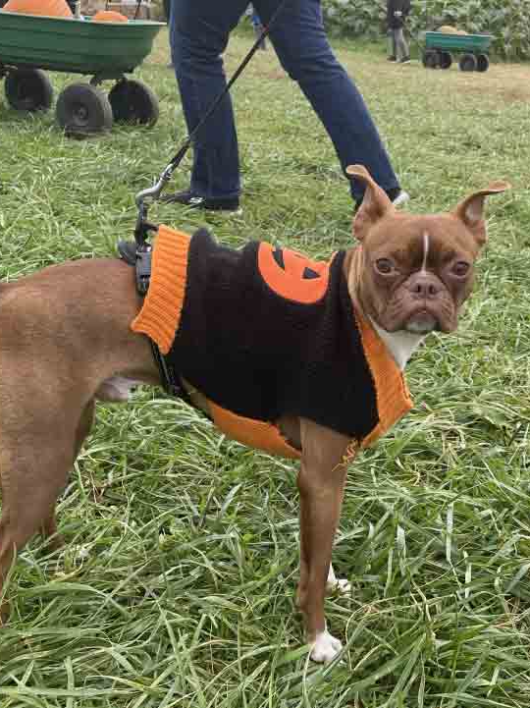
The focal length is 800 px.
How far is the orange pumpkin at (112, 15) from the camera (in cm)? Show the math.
Edge pixels: (92, 16), (128, 18)
True span ≈ 27.9 cm
Span in the image = sqrt((128 - 92)^2 + (18 - 16)^2) = 36 px
Distance = focal length * true span / span in the image = 800 * 27.9 / 36 = 620.0 cm
